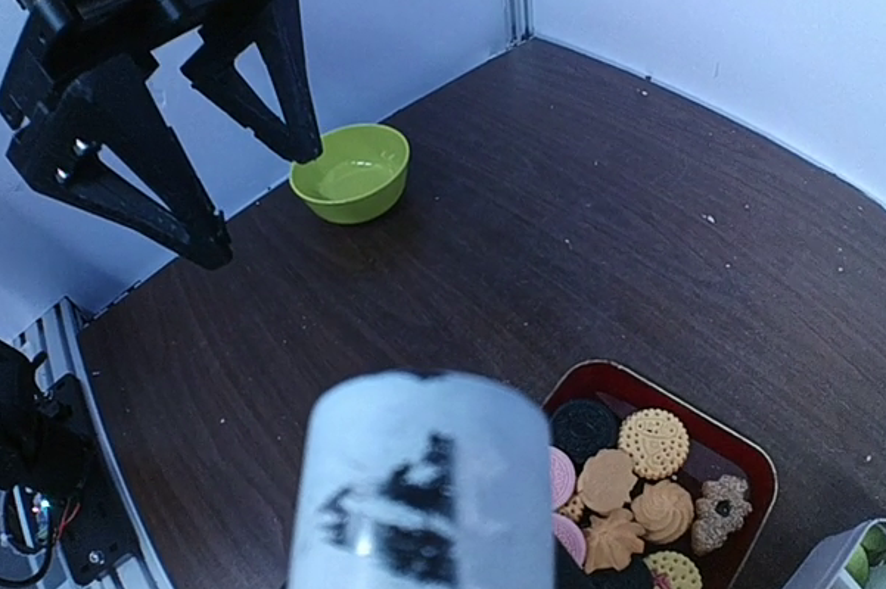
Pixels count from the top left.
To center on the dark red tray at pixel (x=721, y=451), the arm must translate right.
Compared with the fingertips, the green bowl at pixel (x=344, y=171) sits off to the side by 88 millimetres left.
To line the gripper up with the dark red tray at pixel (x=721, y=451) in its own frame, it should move 190 millimetres right and 134 millimetres down.
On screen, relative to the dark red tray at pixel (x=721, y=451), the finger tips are lower.
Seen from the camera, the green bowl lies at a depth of 491 millimetres.
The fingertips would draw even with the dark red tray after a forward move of 141 millimetres.
